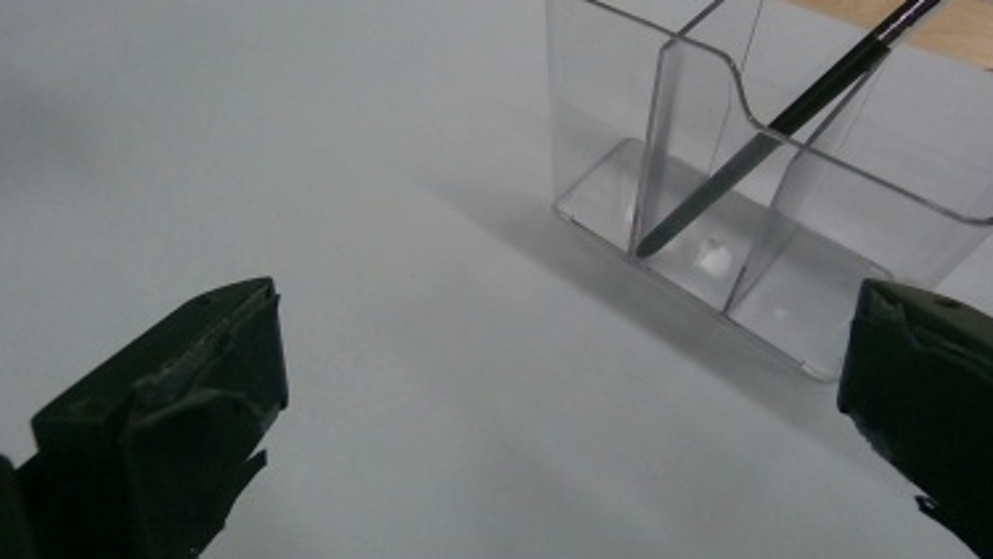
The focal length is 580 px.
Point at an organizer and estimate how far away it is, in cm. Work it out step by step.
Position in the image: (687, 54)
Edges: (548, 52), (970, 249)
Apparent size = sqrt((970 - 548)^2 + (249 - 52)^2) = 466 px
Real size: about 12.3 cm
Depth = focal length * real size / apparent size = 580 * 12.3 / 466 = 15.3 cm
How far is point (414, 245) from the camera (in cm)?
24.3
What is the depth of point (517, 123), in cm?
28.0
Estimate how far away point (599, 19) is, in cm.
15.6
